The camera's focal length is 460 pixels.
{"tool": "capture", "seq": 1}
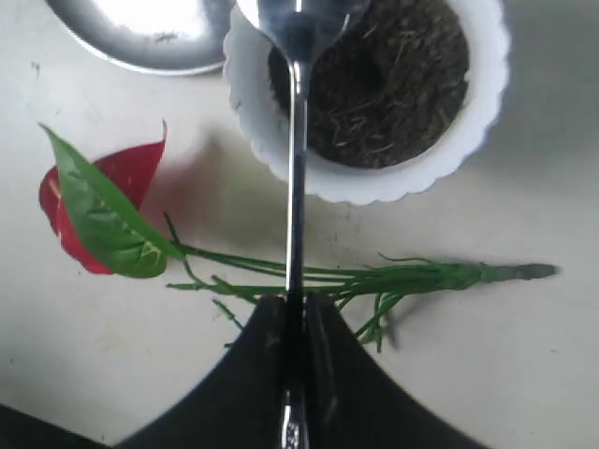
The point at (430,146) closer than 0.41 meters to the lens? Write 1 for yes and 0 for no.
1
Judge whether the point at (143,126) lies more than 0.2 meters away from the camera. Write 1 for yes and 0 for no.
1
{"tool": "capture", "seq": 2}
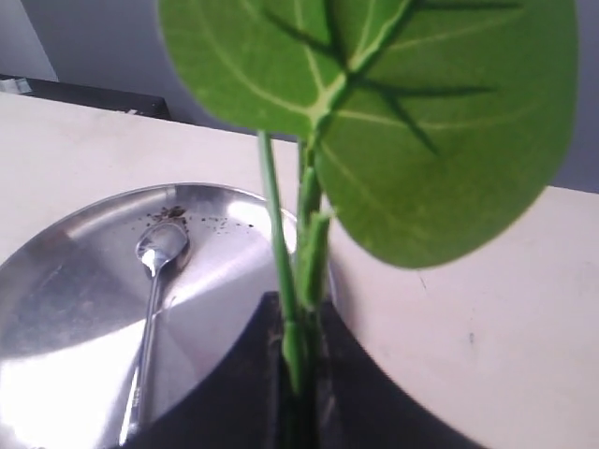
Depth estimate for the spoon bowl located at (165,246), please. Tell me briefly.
That's 0.314 meters.
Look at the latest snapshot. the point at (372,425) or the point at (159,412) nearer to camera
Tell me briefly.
The point at (372,425), I think.
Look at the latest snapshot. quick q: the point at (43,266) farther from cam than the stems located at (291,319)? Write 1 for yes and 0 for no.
1
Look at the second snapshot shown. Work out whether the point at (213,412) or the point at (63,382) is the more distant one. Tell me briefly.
That would be the point at (63,382).
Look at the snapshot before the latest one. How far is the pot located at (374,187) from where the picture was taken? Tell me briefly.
Estimated at 0.212 meters.
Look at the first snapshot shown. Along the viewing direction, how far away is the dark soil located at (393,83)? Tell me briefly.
Around 0.230 meters.
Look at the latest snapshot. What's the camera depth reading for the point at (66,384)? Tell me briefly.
About 0.265 meters.
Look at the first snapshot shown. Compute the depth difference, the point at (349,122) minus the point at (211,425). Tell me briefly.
The gap is 0.172 meters.
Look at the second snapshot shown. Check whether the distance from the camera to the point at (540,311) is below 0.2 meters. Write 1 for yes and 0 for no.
0
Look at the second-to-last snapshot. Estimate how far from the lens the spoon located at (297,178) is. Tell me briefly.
Estimated at 0.104 meters.
